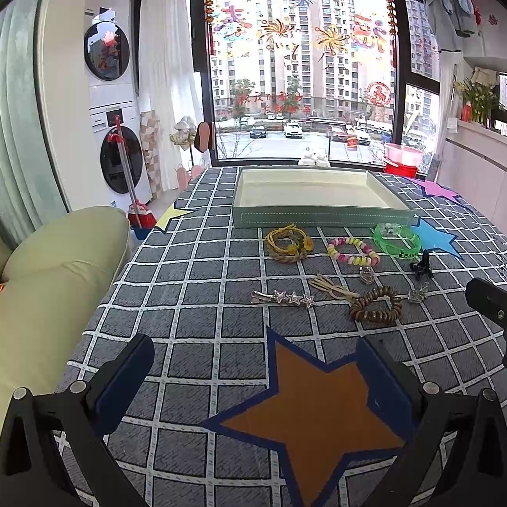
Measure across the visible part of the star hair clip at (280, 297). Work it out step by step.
Real span ≈ 6.1 cm
Endpoints: (251, 295), (313, 300)
Span in the image = √((313 − 251)² + (300 − 295)²) = 62 px
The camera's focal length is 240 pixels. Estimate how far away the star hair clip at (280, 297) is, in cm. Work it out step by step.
Distance from the camera = focal length × real span / span in the image = 240 × 6.1 / 62 = 23.6 cm
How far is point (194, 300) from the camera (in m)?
0.24
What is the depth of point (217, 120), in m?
1.89
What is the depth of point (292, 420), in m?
0.14
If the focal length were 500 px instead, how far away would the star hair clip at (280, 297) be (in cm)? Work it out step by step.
Distance from the camera = focal length × real span / span in the image = 500 × 6.1 / 62 = 49.2 cm
